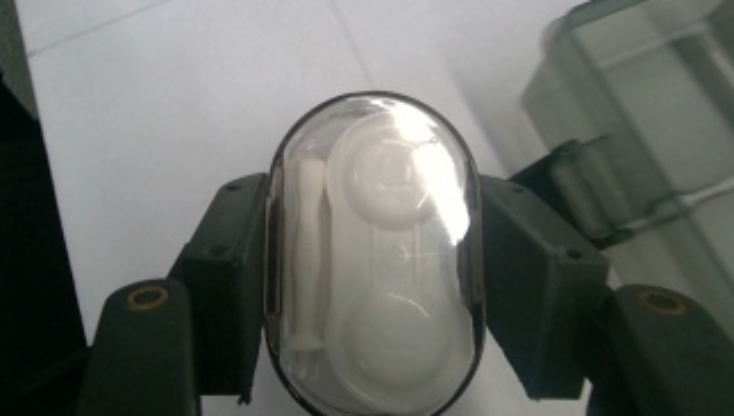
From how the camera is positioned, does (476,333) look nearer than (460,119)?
Yes

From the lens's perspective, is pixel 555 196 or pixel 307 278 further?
pixel 555 196

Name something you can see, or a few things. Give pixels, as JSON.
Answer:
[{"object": "clear oval case", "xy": [373, 260]}]

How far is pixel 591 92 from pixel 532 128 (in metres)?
0.040

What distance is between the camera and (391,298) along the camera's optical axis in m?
0.080

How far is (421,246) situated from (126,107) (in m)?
0.123

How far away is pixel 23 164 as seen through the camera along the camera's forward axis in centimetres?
16.8

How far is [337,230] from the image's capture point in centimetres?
8.0

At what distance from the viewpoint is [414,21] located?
16.4 centimetres

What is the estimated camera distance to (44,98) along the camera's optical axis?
0.159 m

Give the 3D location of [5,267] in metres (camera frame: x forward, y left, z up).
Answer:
(0.150, 0.117, -0.019)

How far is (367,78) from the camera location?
159 millimetres

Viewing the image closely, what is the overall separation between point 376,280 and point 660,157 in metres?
0.114

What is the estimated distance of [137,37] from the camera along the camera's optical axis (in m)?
0.164

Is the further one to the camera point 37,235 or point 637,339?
point 37,235

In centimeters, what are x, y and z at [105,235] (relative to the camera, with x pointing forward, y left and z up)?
(14.7, 8.1, -0.9)

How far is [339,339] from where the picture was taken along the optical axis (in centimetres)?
7.9

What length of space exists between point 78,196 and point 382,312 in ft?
0.392
